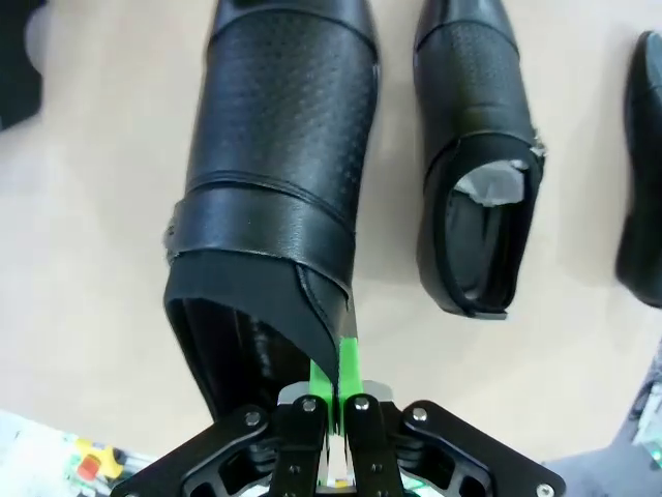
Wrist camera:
The glossy black shoe at <284, 155> appears at a camera distance of 10.8 centimeters.
The spot at <386, 472> is at a depth of 7.6 centimeters.
Comparing the spot at <261, 456> and the spot at <598, 371>, the smaller distance from the camera belongs to the spot at <261, 456>.
The z-distance from the camera to the spot at <543, 447> is 38.8 centimeters.
Along the camera's viewing axis, the spot at <292, 34> is 10.8 centimeters out.
